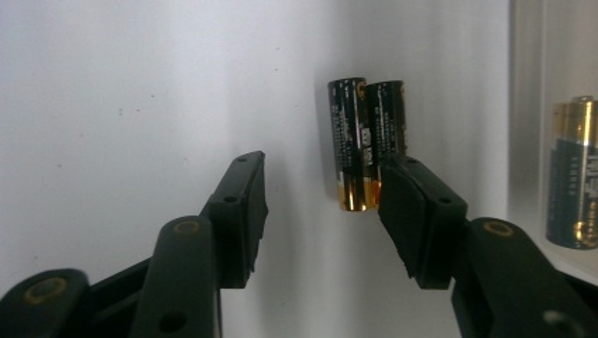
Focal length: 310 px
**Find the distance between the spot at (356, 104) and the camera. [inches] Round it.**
4 in from the camera.

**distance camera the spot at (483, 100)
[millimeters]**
Depth: 128 mm.

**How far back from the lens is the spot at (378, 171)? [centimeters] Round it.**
Looks like 11 cm.

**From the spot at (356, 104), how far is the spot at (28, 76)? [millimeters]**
Around 116 mm.

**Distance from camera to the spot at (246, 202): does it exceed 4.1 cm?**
yes

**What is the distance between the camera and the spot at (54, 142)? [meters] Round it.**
The spot at (54, 142) sits about 0.11 m away.

